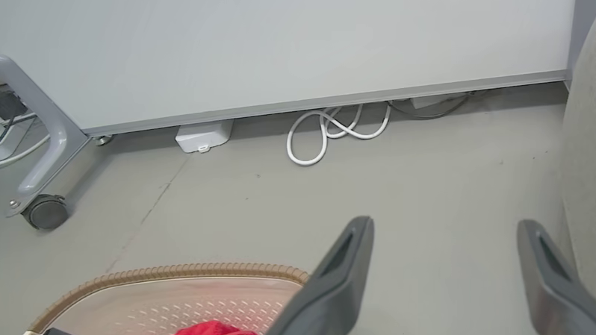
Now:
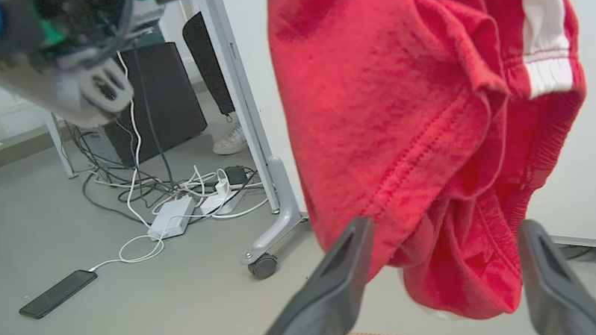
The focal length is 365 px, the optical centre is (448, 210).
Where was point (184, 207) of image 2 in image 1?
out of view
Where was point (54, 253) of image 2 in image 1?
out of view
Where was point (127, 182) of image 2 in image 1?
out of view
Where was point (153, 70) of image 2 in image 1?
out of view
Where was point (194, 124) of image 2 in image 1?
out of view
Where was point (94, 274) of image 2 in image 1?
out of view
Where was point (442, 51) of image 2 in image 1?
out of view
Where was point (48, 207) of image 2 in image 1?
out of view
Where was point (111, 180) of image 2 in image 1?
out of view
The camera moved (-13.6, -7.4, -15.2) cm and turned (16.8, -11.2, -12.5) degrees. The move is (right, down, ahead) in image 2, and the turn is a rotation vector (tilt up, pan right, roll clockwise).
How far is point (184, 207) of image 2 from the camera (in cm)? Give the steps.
In image 1: out of view, so can't triangulate
Depth ~ 118.8 cm
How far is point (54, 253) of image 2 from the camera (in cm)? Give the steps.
In image 1: out of view, so can't triangulate
Depth ~ 106.7 cm
